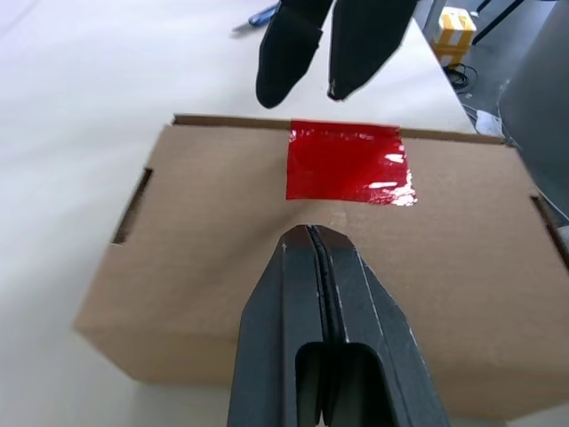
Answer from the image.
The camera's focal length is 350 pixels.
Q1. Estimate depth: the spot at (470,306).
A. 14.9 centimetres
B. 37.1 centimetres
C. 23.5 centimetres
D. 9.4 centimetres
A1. D

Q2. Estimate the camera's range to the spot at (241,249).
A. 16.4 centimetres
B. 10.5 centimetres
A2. B

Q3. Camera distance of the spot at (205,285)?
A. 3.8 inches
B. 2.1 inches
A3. A

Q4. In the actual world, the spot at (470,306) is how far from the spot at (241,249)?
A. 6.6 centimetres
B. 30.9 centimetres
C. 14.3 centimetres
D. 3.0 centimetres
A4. A

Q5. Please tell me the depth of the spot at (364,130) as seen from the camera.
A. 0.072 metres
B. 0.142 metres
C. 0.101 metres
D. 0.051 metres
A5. B

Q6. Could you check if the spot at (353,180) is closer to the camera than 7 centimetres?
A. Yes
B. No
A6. B

